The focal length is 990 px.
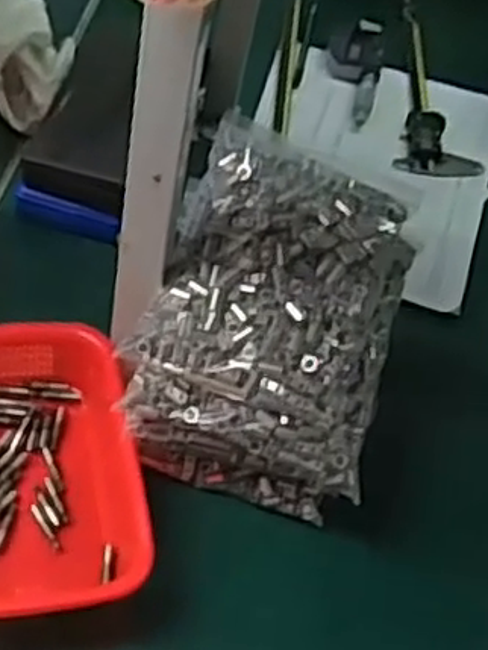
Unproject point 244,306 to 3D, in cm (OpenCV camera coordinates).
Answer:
(0.0, -1.1, 63.9)

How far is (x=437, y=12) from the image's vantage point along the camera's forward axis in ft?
3.62

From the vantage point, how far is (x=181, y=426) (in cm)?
64.2

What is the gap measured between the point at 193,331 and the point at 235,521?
0.15 metres

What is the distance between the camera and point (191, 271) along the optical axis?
65.9 cm

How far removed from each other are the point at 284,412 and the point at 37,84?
0.44 meters

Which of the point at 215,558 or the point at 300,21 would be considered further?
the point at 300,21

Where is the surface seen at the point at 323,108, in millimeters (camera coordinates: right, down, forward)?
(73, -204, 982)

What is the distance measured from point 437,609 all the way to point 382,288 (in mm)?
237

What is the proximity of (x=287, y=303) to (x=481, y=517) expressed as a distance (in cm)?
23.9

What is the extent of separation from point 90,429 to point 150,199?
0.618 ft

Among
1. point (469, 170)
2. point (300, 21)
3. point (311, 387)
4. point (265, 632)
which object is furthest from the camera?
point (300, 21)

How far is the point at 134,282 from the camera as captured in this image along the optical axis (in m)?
0.65

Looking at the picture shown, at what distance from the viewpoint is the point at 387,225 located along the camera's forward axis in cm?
72.0

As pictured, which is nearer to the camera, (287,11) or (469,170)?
(469,170)

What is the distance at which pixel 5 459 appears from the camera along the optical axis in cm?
67.4

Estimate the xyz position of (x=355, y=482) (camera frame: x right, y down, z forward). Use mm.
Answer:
(71, 101, 634)

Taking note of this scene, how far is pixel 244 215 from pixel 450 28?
51.2cm

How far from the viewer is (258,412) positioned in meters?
0.63

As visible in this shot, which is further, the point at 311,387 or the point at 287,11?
the point at 287,11

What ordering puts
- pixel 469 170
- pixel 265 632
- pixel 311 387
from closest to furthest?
pixel 311 387
pixel 265 632
pixel 469 170

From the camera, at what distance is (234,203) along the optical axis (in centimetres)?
68.7

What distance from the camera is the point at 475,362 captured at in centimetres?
83.7
